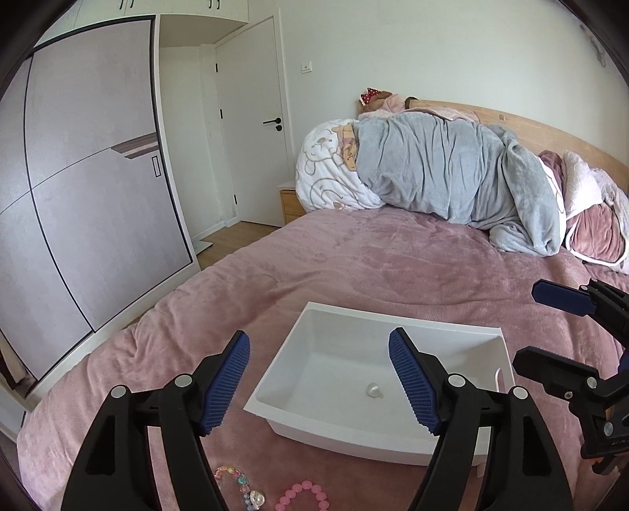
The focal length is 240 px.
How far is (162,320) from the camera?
0.398 meters

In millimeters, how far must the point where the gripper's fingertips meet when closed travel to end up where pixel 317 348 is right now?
261

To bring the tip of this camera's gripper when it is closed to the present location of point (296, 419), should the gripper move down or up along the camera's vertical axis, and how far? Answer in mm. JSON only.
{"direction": "down", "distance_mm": 105}

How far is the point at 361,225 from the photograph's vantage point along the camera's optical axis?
0.801 meters

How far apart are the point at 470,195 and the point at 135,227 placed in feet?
5.740

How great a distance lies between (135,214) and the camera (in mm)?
1161

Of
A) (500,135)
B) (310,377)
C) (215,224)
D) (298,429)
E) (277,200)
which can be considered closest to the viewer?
(298,429)

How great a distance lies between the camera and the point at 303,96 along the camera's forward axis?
4.730 feet

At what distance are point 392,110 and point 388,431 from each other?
1400 millimetres

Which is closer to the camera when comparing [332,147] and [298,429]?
[298,429]

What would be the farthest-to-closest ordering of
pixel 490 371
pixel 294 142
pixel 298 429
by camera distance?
pixel 294 142 → pixel 490 371 → pixel 298 429

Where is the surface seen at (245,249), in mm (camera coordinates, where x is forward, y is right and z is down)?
(641, -196, -59)

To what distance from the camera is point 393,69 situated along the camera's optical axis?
1029 millimetres

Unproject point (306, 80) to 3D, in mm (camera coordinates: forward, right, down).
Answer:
(1354, -75, -1388)

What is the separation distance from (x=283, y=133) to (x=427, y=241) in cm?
156.5

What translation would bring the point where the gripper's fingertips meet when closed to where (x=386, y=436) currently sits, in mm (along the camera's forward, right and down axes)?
(42, 62, 113)

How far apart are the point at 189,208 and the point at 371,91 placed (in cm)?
187.6

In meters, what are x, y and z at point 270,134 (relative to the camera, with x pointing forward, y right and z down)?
(1.777, -0.395, -1.154)

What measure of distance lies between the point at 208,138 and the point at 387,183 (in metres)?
2.035

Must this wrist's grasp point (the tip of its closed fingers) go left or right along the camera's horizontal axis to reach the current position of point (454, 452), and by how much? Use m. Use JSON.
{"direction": "right", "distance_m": 0.036}

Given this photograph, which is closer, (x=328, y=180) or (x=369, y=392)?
(x=369, y=392)

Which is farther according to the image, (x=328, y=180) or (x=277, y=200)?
(x=277, y=200)

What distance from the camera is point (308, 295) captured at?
1.655ft

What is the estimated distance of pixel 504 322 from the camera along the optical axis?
37.1 centimetres

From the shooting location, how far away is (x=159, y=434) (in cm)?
23.3

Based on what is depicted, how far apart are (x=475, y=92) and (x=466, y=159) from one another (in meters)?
0.707

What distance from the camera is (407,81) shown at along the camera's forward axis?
1.030 meters
